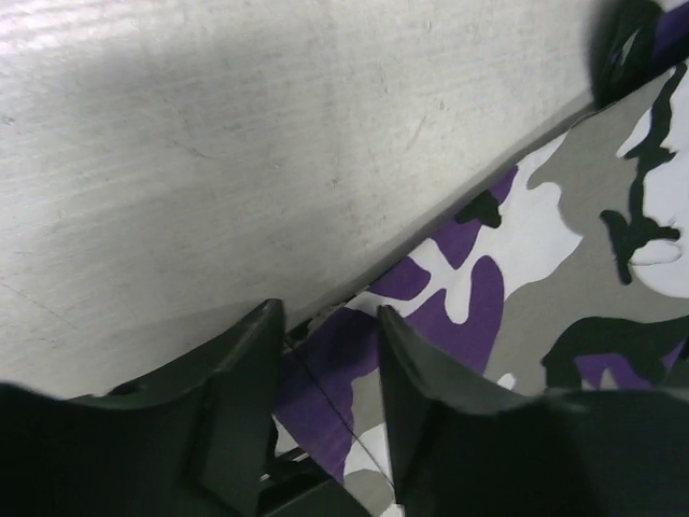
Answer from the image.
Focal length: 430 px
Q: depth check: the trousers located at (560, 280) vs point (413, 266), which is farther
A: the trousers located at (560, 280)
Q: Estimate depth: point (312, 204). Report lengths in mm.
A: about 143 mm
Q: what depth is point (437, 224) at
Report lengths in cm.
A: about 17.0 cm
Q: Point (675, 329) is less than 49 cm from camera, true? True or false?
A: true
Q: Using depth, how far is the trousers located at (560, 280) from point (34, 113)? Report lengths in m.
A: about 0.212 m
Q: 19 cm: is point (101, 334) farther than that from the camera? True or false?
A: false
